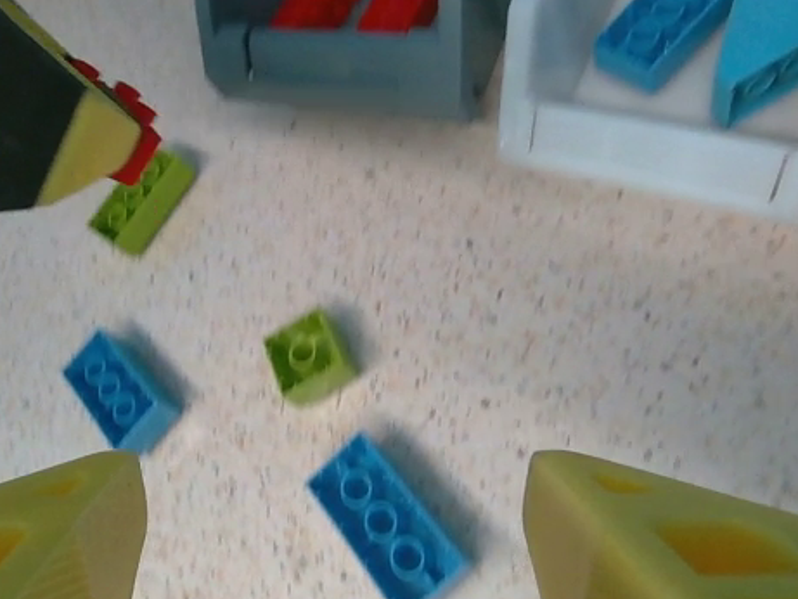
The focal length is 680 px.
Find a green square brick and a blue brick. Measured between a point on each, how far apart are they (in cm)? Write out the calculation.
Green square brick: at (310, 360), depth ≈ 29.8 cm
Blue brick: at (399, 542), depth ≈ 24.9 cm
Gap across the image ≈ 6.7 cm
Depth gap = 29.8 - 24.9 = 4.9 cm
Straight-line distance = √(gap across the image² + depth gap²) = √(6.7² + 4.9²) = 8.3 cm
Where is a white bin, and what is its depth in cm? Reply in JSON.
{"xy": [572, 118], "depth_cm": 27.1}
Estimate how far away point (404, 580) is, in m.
0.247
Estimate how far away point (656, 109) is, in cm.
30.3
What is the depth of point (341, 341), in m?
0.320
